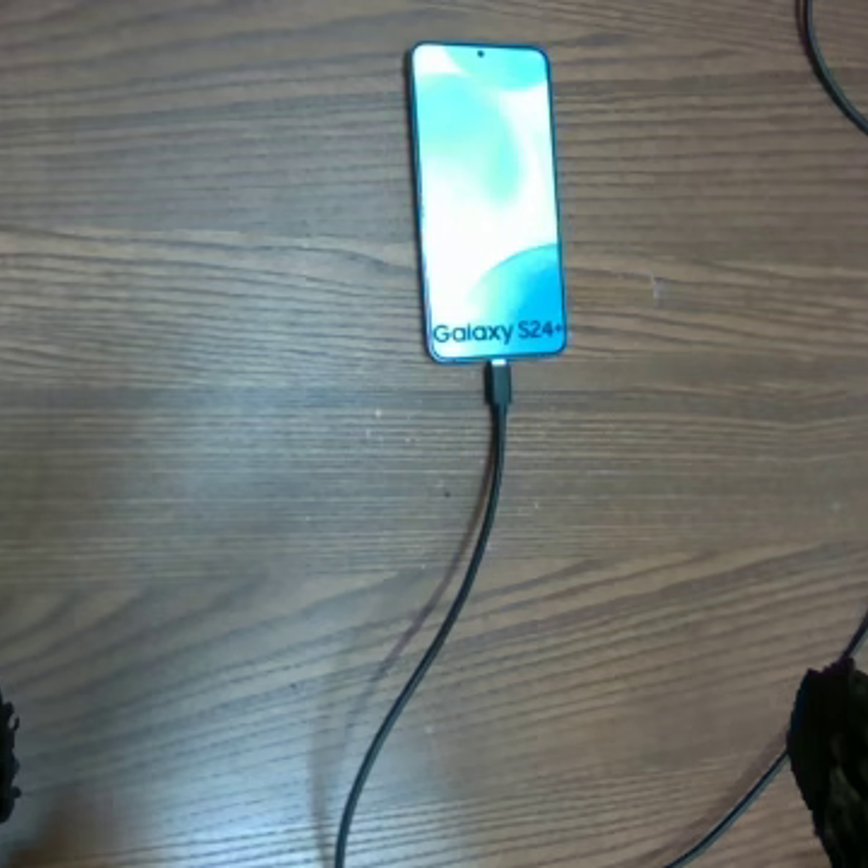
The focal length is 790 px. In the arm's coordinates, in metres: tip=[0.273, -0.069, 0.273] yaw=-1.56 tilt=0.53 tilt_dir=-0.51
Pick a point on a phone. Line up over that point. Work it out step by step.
Phone: pixel (483, 97)
Spot straight below the gripper: (211, 506)
Error right in the picture: about 0.129 m
Error up in the picture: about 0.204 m
Picture right, in the arm's axes = (cos(yaw), sin(yaw)) = (cos(-1.56), sin(-1.56)) = (0.011, -1.000)
Picture up, in the arm's axes = (-sin(yaw), cos(yaw)) = (1.000, 0.011)
Move = error right * picture right + error up * picture up = 0.129 * (0.011, -1.000) + 0.204 * (1.000, 0.011) = (0.205, -0.127) m
New position = tip + move = (0.273, -0.069) + (0.205, -0.127) = (0.478, -0.196) m
Distance to move = sqrt(0.205^2 + (-0.127)^2) = 0.241 m
Lined up already (within 0.02 m)? 0.241 >= 0.02, so no
